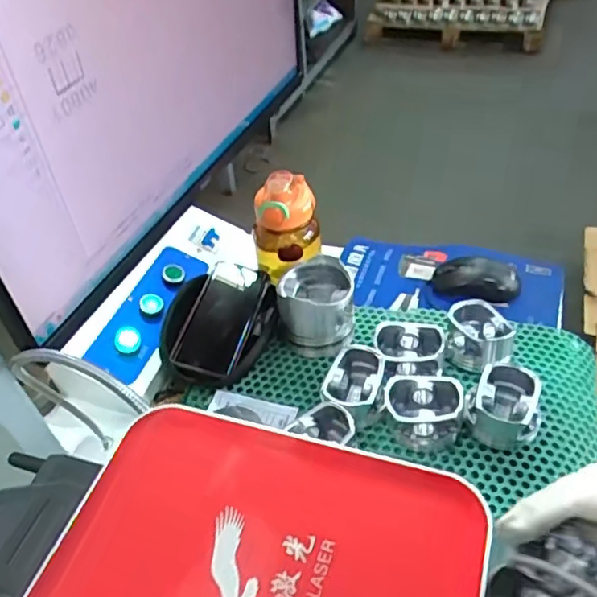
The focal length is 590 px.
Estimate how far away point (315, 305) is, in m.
0.66
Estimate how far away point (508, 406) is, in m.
0.57
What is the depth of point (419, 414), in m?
0.58
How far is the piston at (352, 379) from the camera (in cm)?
63.6
